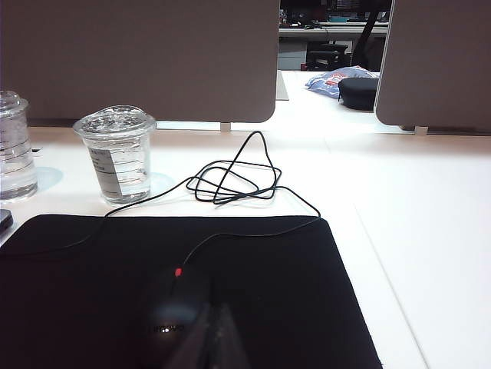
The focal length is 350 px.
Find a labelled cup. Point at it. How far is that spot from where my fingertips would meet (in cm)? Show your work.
Where the fingertips would meet: at (217, 319), depth ≈ 9.6 cm
Labelled cup: at (117, 154), depth ≈ 42.0 cm
Forward = object depth − fingertip depth = 42.0 − 9.6 = 32.4 cm
Right of the fingertips ≈ -15.0 cm
Down from the fingertips ≈ -7.2 cm
Total distance = √(forward² + right² + down²) = √(32.4² + (-15.0)² + (-7.2)²) = 36.4 cm
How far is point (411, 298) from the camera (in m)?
0.32
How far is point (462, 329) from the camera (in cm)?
29.3
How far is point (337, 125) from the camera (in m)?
0.79
